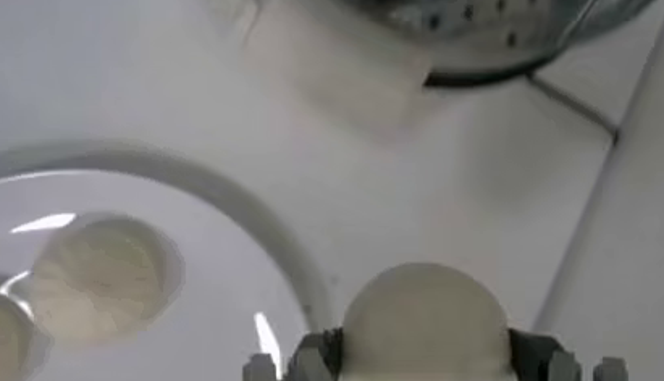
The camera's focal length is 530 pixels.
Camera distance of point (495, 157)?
477 millimeters

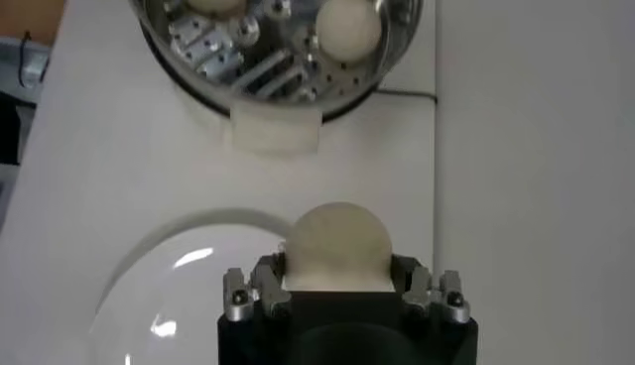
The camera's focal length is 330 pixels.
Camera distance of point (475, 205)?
518 millimeters

